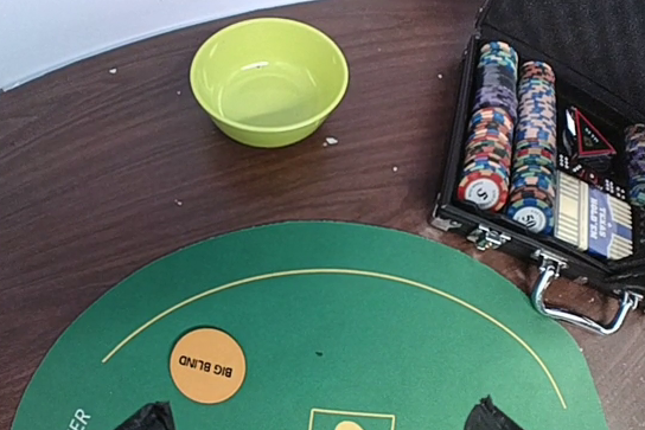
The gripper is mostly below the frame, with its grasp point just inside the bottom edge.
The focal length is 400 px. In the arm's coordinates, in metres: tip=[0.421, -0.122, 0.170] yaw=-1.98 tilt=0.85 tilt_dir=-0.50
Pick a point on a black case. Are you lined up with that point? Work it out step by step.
Black case: pixel (587, 0)
Spot straight below the gripper: (296, 404)
Gap right in the image ~ 0.253 m
Gap up in the image ~ 0.311 m
Image right, in the arm's axes = (cos(yaw), sin(yaw)) = (cos(-1.98), sin(-1.98)) = (-0.398, -0.917)
Image up, in the arm's axes = (-sin(yaw), cos(yaw)) = (0.917, -0.398)
Move = gap right * image right + gap up * image up = 0.253 * (-0.398, -0.917) + 0.311 * (0.917, -0.398) = (0.184, -0.356) m
New position = tip + move = (0.421, -0.122) + (0.184, -0.356) = (0.605, -0.478) m
Distance to move = sqrt(0.184**2 + (-0.356)**2) = 0.401 m
Lined up (within 0.02 m)? 0.401 >= 0.02, so no
